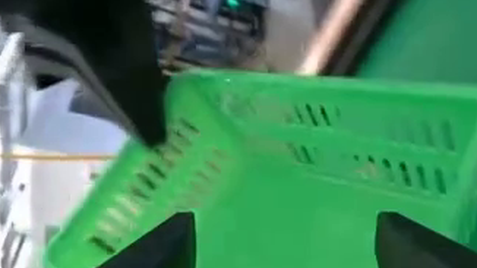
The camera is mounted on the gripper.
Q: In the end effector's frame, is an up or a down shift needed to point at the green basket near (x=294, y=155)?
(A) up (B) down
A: (B) down
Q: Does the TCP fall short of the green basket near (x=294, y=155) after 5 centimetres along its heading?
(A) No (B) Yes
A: (B) Yes
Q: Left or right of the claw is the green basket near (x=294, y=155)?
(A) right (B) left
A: (A) right
